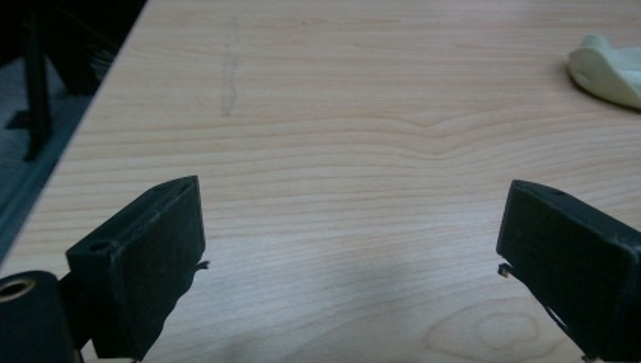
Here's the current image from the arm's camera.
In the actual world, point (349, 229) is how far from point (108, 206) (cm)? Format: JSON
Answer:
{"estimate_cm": 11.0}
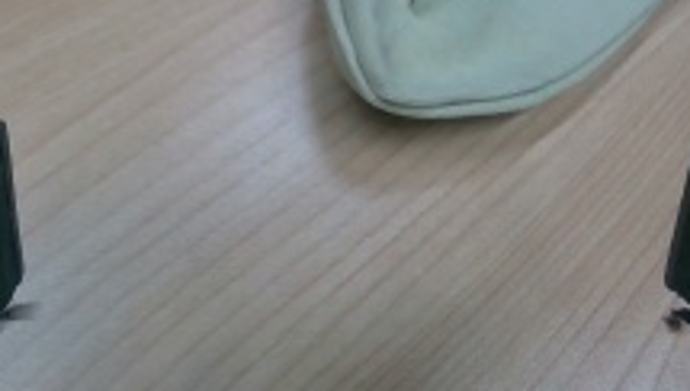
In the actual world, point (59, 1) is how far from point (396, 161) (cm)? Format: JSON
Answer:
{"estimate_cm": 9.3}
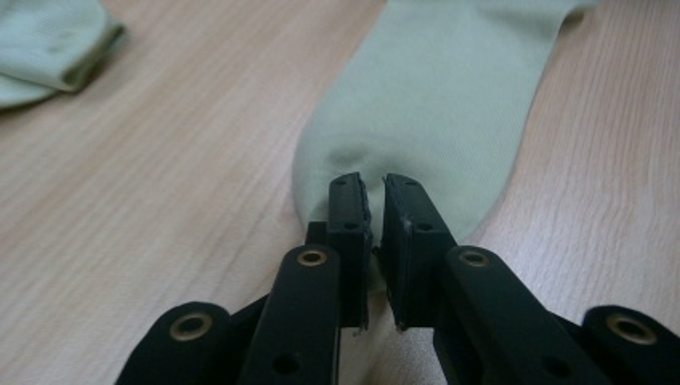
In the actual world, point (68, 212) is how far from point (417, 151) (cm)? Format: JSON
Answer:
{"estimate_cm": 12.2}
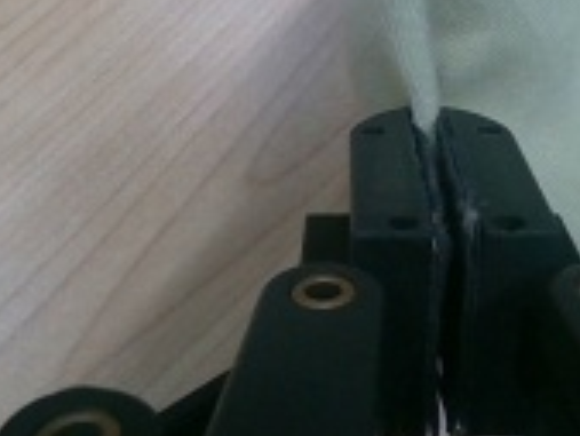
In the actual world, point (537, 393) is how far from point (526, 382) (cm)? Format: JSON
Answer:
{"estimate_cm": 0.2}
